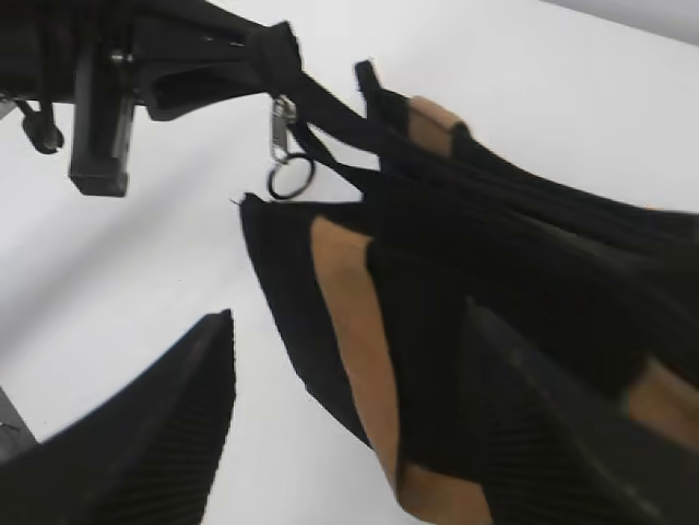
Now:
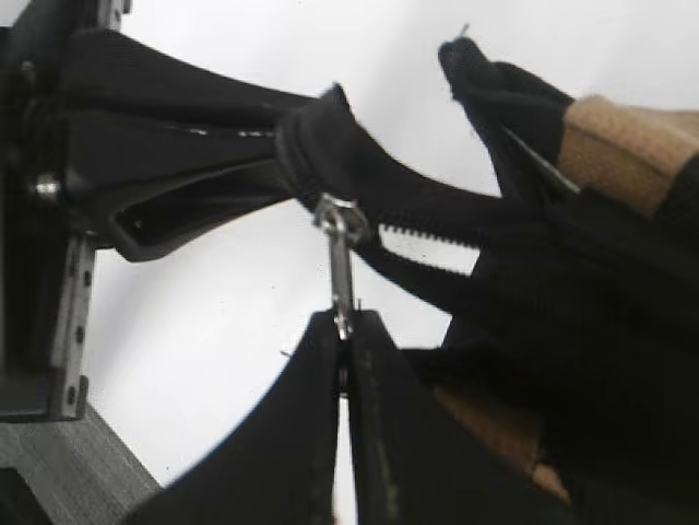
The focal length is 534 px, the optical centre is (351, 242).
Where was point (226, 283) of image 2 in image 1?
[146, 277]
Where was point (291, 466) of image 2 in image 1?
on the gripper
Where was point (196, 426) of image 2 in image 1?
[85, 394]
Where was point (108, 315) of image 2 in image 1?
[25, 296]
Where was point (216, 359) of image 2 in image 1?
[121, 337]
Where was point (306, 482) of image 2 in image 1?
on the gripper
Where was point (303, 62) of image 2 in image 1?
[251, 125]
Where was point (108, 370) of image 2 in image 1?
[11, 343]
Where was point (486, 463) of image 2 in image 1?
on the gripper
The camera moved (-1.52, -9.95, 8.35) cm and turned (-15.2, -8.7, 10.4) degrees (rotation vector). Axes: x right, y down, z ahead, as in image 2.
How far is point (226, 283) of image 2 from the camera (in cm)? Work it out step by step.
In image 1: (146, 277)
Lens distortion: small
Corrected for the turn = (146, 277) rotated by (15.2, 8.7, -10.4) degrees = (230, 164)
Disparity in y = 164 - 283 = -119 px
Pixels from centre = 164 - 242 = -78 px
Depth = (focal length * move down - pixels from centre * move ahead) / disparity = (534 * (-9.95) - (-78) * 8.35) / (-119) = (-5313.3 - (-651.3)) / (-119) = -4662 / (-119) = 39.2 cm
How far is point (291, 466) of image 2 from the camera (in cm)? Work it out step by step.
In image 1: it moves with the camera, so can't triangulate
Estimated depth ≈ 6.5 cm
